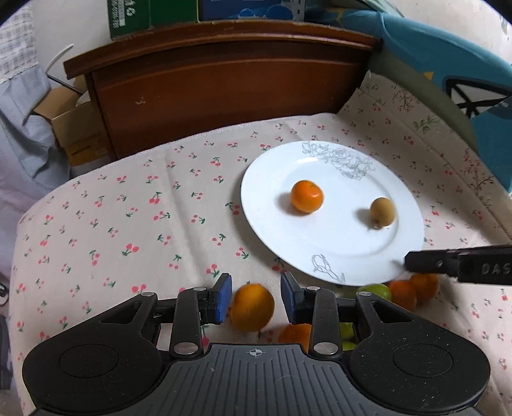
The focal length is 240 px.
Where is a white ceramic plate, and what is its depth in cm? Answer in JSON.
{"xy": [331, 243], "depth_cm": 21.0}
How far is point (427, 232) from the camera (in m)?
0.228
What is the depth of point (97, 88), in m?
0.231
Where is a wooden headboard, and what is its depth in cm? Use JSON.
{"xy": [169, 84], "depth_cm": 27.2}
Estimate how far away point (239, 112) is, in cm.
34.5
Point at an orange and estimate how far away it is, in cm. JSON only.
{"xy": [306, 197], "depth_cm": 21.9}
